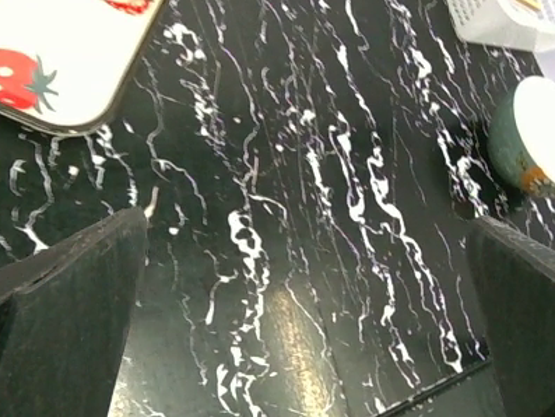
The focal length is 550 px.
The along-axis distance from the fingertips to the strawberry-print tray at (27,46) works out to 26.3 cm.
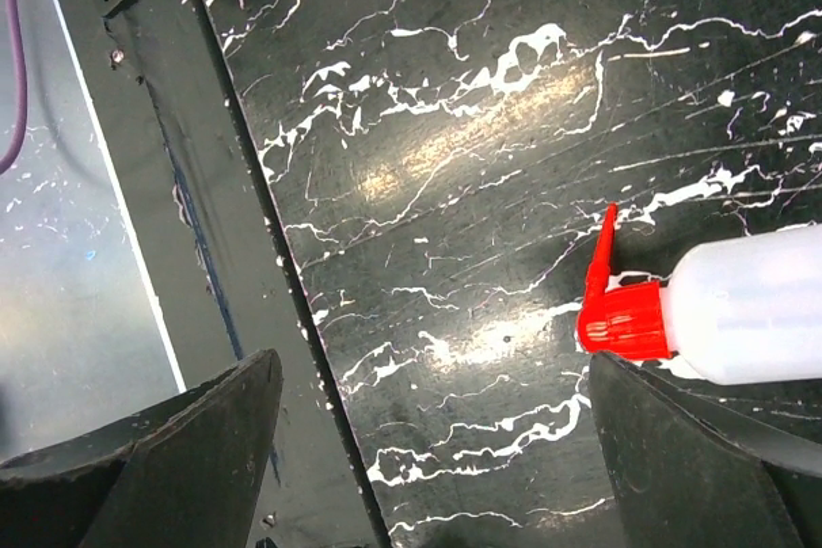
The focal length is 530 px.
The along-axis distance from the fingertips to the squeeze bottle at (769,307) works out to 4.0 cm.
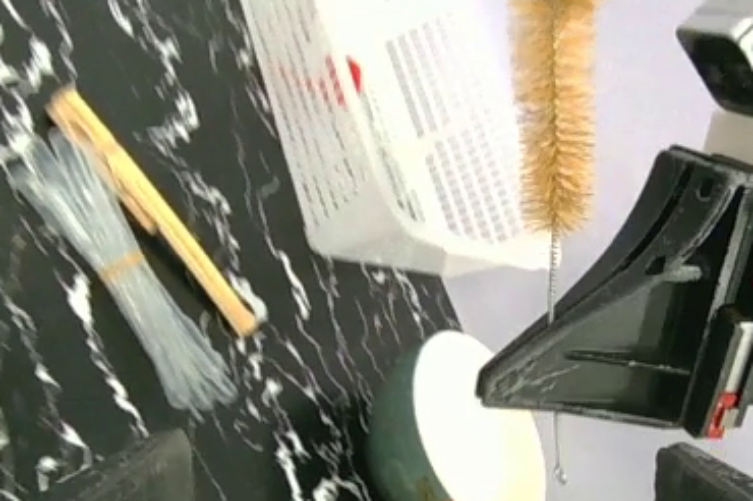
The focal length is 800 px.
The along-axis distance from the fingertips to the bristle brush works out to 15.4 cm.
